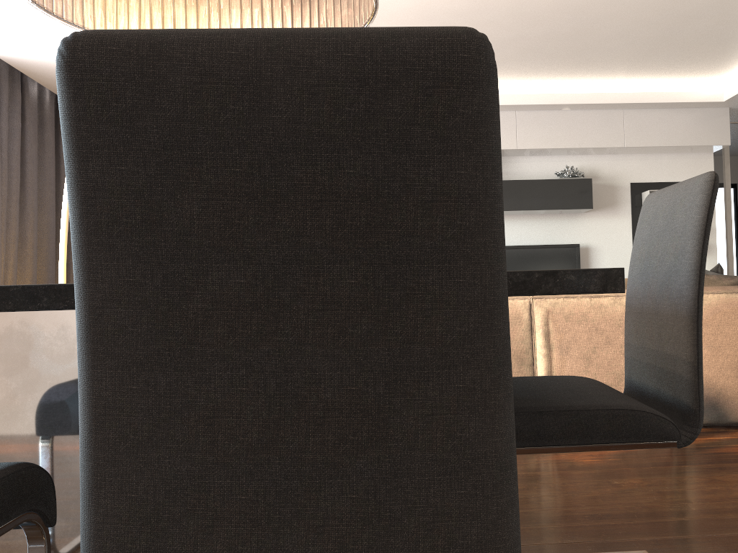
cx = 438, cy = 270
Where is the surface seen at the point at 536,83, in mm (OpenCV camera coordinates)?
(973, -1858, 6293)

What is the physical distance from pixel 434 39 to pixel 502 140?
6.19 m

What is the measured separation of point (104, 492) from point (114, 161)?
0.96ft

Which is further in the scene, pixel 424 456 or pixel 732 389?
pixel 732 389

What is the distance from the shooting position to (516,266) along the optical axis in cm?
680

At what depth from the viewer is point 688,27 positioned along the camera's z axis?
16.3ft

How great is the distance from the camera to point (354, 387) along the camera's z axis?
0.57 metres

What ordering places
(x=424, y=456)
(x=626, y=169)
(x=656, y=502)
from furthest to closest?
(x=626, y=169)
(x=656, y=502)
(x=424, y=456)

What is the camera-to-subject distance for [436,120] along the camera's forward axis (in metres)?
0.54

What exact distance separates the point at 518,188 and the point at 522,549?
202 inches

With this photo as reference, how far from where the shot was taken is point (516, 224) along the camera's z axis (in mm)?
6950

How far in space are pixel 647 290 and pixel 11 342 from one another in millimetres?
1443

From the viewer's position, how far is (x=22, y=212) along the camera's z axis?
534cm

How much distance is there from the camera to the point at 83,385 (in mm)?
567

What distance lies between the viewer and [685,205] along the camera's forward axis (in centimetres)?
138

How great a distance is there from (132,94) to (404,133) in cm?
22

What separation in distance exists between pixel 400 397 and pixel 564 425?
2.54 feet

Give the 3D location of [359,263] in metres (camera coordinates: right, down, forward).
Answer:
(-0.07, -0.01, 0.56)

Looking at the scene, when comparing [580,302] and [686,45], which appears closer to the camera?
[580,302]

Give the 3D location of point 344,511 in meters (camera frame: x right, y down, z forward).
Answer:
(-0.08, 0.22, 0.57)

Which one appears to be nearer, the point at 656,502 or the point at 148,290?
the point at 148,290

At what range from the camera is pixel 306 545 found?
57 centimetres

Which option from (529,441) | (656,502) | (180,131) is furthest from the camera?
(656,502)
